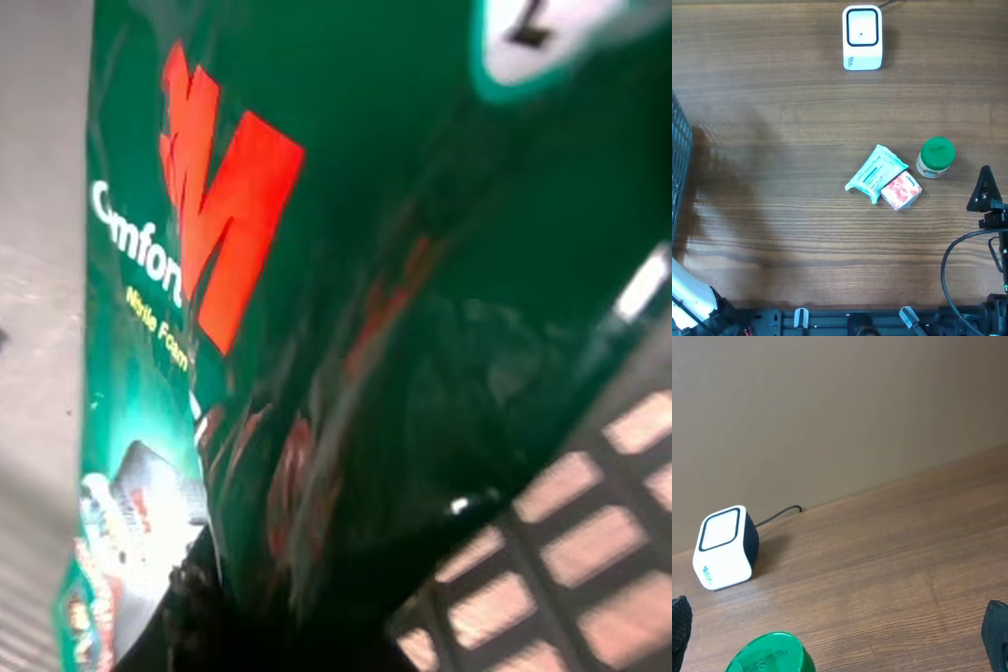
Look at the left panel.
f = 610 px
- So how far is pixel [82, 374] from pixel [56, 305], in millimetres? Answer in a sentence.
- Going straight from pixel [82, 374] to pixel [56, 305] covers 25 mm.
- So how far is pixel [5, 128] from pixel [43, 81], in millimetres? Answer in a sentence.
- Going straight from pixel [5, 128] to pixel [43, 81] covers 18 mm.
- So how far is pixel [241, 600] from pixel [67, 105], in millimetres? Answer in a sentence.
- Going straight from pixel [241, 600] to pixel [67, 105] covers 142 mm.
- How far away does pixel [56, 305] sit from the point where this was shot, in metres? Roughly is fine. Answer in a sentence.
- In camera coordinates, pixel [56, 305] has a depth of 0.18 m.
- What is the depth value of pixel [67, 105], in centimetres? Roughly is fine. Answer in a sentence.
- The z-distance from the camera to pixel [67, 105] is 16 cm.
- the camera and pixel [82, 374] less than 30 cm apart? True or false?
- true
